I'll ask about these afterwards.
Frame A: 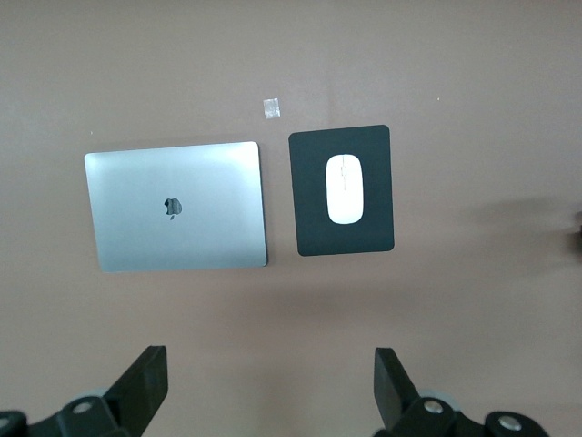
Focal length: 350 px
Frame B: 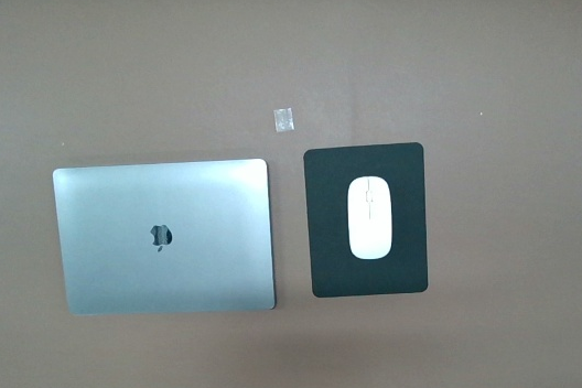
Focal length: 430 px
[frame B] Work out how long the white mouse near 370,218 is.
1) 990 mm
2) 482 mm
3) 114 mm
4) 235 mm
3
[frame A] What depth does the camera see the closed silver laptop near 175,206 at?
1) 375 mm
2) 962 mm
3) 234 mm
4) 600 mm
4
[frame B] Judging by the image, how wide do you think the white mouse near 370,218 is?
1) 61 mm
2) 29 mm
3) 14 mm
1
